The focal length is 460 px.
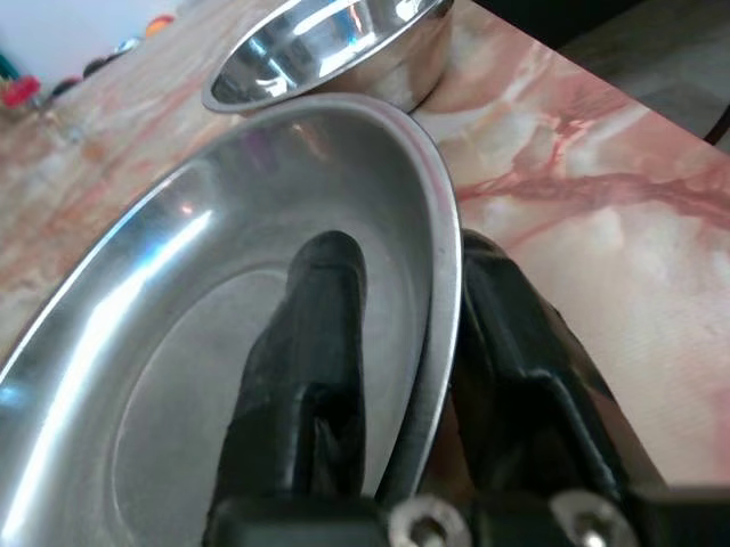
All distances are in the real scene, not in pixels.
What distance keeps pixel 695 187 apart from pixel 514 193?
51 mm

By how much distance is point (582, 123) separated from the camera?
16.6 centimetres

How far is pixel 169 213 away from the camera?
0.194 meters

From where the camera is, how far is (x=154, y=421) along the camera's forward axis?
162 mm

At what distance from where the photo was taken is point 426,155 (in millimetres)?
106

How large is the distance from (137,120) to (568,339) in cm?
53.0

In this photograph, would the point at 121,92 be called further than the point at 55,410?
Yes

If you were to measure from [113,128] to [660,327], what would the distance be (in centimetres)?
57.0

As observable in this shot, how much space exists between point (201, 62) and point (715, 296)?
55.2 cm

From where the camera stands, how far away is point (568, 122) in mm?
170

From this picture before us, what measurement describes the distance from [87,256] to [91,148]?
38.6cm

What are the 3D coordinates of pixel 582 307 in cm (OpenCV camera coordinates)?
(5.7, 1.0, 11.9)

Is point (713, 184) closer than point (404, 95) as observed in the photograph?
Yes

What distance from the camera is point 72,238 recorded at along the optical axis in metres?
0.332

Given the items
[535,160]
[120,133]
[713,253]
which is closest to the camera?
[713,253]

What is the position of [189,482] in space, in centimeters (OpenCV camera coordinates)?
(-5.4, 6.5, 13.9)

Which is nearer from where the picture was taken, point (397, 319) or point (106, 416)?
point (397, 319)

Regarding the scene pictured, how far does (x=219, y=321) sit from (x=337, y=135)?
0.276ft

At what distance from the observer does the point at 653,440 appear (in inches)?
3.68

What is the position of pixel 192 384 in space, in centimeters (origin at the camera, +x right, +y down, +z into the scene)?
(-6.3, 4.2, 16.4)

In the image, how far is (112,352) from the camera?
0.608 ft

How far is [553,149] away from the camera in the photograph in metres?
0.164

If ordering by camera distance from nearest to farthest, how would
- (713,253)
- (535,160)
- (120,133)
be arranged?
(713,253) → (535,160) → (120,133)
